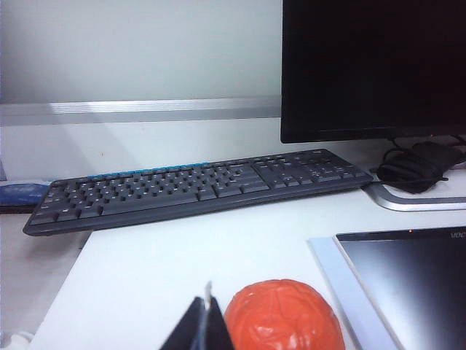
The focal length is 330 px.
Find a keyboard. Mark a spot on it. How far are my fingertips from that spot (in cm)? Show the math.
Where the fingertips would meet: at (206, 308), depth ≈ 9.5 cm
Keyboard: at (197, 186), depth ≈ 44.0 cm
Forward = object depth - fingertip depth = 44.0 - 9.5 = 34.5 cm
Right of the fingertips ≈ -4.6 cm
Down from the fingertips ≈ -2.4 cm
Total distance = sqrt(forward^2 + right^2 + down^2) = sqrt(34.5^2 + (-4.6)^2 + (-2.4)^2) = 34.9 cm
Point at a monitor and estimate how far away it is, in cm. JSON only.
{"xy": [373, 69], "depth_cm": 39.1}
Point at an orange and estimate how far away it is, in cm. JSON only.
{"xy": [285, 317], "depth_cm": 18.4}
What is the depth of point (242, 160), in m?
0.52
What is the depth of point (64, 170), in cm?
58.4
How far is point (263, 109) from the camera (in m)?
0.60
